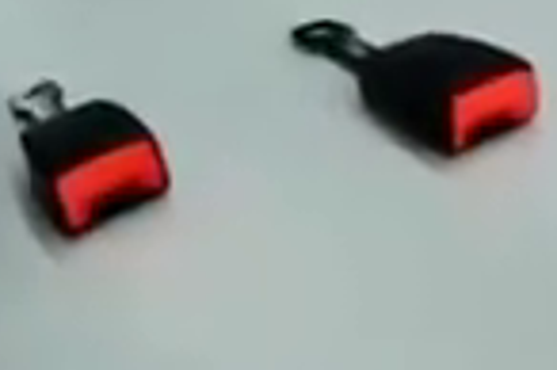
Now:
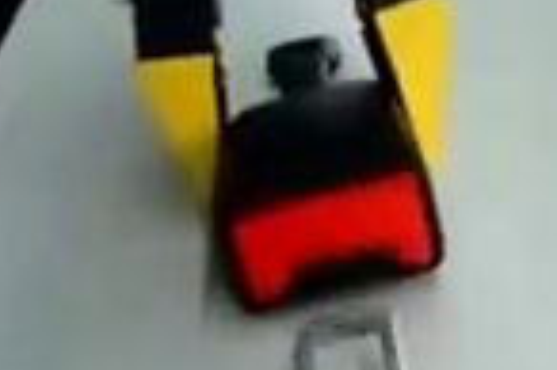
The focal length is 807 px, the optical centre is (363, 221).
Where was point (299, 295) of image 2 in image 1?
[97, 220]
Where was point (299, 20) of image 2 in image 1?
[29, 73]
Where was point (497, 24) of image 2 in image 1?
[170, 52]
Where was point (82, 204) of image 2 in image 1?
out of view
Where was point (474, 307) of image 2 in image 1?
[186, 214]
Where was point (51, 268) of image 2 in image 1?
out of view
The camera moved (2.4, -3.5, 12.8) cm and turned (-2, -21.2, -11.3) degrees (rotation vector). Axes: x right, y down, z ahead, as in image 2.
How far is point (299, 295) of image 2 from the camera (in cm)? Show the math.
In image 1: (97, 220)
Lens distortion: too large to triangulate
Estimated depth ≈ 19.0 cm
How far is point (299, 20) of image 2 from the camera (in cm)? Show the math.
In image 1: (29, 73)
Lens distortion: too large to triangulate
Estimated depth ≈ 33.7 cm
